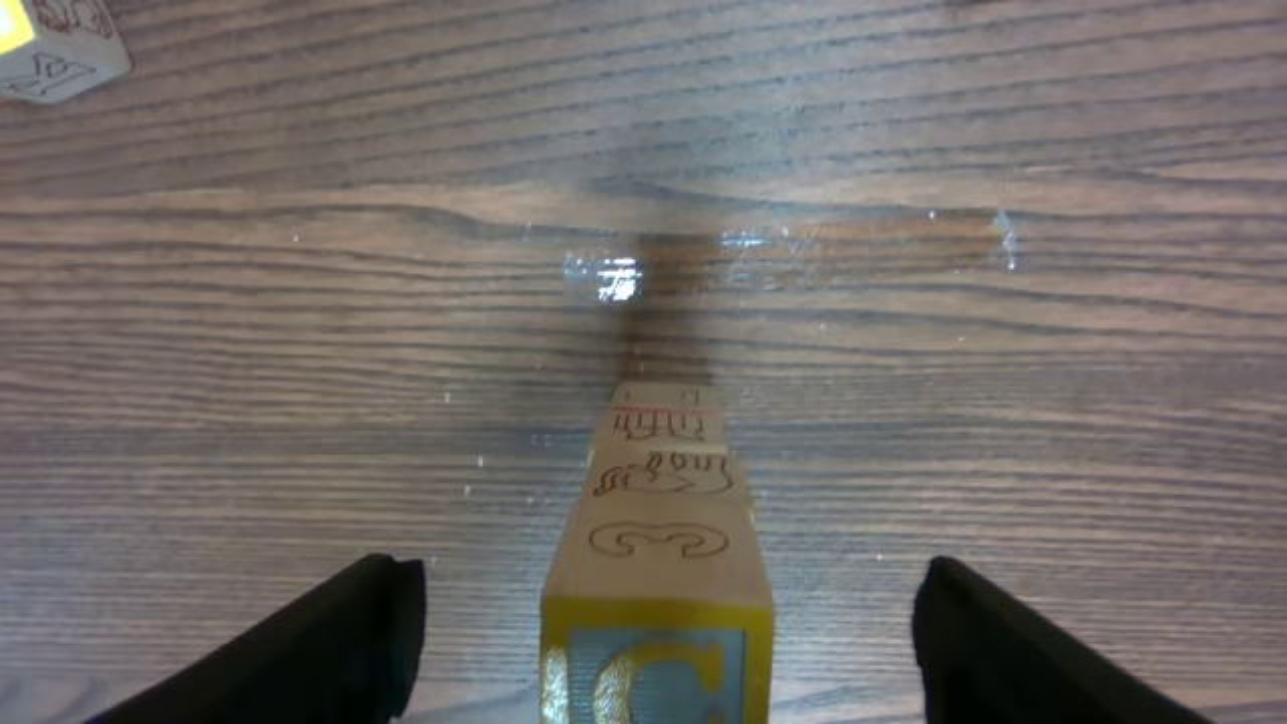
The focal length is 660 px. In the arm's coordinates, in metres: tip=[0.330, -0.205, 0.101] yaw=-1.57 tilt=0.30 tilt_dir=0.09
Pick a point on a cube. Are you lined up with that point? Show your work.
Cube: at (65, 53)
Spot straight below the gripper: (638, 594)
Error right in the image: about -0.154 m
Error up in the image: about 0.100 m
Image right, in the arm's axes = (cos(yaw), sin(yaw)) = (cos(-1.57), sin(-1.57)) = (0.001, -1.000)
Image up, in the arm's axes = (-sin(yaw), cos(yaw)) = (1.000, 0.001)
Move = error right * image right + error up * image up = -0.154 * (0.001, -1.000) + 0.100 * (1.000, 0.001) = (0.100, 0.154) m
Goal = tip + move = (0.330, -0.205) + (0.100, 0.154) = (0.430, -0.051) m
Length of the move = sqrt(0.100^2 + 0.154^2) = 0.184 m
Lined up (within 0.02 m)? 0.184 >= 0.02, so no
